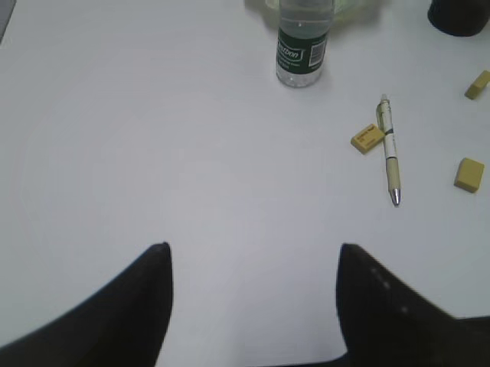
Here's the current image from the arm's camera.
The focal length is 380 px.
Prompt: Compute the distance from the fingertips to the eraser at x=371, y=135. I need it in cm. Number only.
Response: 33.8

Prompt: What advance is still needed to bring the fingertips level with the bottle at x=307, y=19? I need it in cm. Number only.
Response: 32.2

Prompt: Side offset from my fingertips to the bottle at x=307, y=19? I need it in cm. Number only. Count left as positive.
Response: -6.0

Prompt: Would you say the end effector should go up or down, in its camera view, to point directly at the bottle at x=307, y=19?
Response: up

